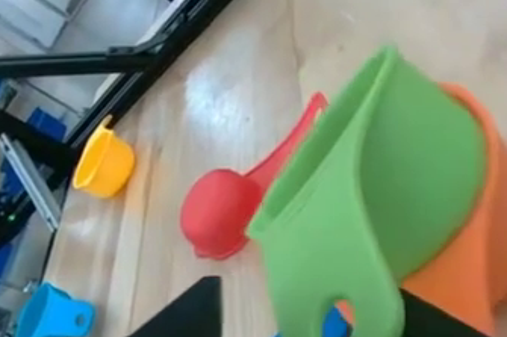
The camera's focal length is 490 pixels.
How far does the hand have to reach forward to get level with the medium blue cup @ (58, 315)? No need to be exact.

The medium blue cup @ (58, 315): 0.27 metres.

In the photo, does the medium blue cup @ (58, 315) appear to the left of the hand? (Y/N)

Y

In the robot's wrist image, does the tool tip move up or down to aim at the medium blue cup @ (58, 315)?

Should be down.

